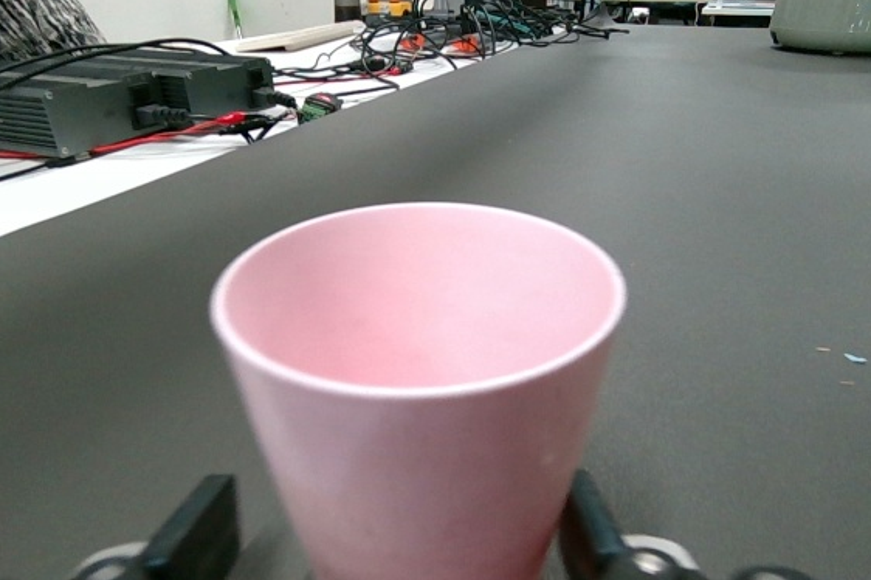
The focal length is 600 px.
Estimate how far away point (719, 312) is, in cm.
26.2
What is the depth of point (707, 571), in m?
0.149
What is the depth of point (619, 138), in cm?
52.9
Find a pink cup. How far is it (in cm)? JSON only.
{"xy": [419, 348], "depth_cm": 15.3}
